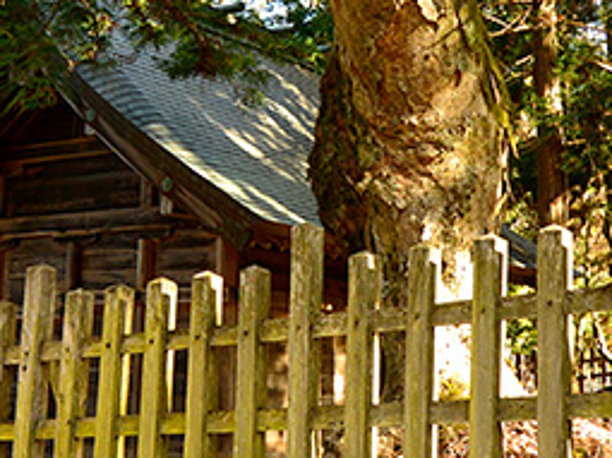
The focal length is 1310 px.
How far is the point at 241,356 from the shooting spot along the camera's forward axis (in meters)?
5.82

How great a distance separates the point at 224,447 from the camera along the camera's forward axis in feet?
44.1

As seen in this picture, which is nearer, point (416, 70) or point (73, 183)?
point (416, 70)

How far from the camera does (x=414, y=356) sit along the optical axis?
17.2ft

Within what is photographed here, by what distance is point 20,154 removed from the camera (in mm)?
14947

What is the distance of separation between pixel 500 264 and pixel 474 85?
10.1 ft

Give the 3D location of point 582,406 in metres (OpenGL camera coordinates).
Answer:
(1.01, -0.65, -4.81)

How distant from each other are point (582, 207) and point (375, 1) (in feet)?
36.7

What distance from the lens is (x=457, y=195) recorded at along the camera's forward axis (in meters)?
7.98

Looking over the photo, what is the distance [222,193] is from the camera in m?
11.7

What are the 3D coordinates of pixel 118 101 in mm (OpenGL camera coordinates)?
(-1923, 1309, -13388)

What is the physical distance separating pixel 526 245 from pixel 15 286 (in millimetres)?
6614

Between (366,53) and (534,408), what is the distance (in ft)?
11.0

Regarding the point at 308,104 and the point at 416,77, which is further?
the point at 308,104

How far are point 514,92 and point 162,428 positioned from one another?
10693 millimetres

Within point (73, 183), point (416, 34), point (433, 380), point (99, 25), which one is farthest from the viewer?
point (73, 183)

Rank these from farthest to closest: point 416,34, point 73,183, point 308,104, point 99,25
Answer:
point 308,104, point 73,183, point 99,25, point 416,34

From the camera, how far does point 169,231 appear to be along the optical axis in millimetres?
13610

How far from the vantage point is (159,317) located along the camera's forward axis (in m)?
6.28

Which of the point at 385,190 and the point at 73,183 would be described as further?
the point at 73,183

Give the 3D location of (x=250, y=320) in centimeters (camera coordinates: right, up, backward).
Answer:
(-25, -41, -590)

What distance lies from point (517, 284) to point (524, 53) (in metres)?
3.11

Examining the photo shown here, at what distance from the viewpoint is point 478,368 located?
5057 millimetres
